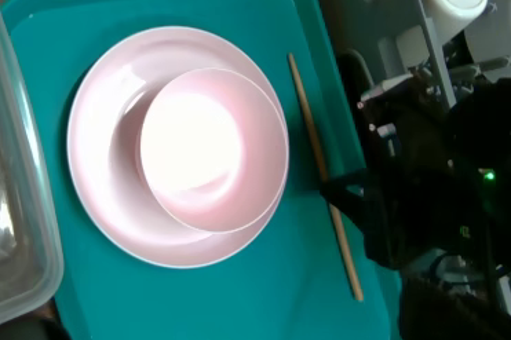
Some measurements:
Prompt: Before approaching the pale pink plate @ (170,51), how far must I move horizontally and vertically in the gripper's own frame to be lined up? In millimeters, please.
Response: Left 15 mm, down 29 mm.

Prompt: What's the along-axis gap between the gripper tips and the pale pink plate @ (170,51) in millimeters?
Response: About 281 mm.

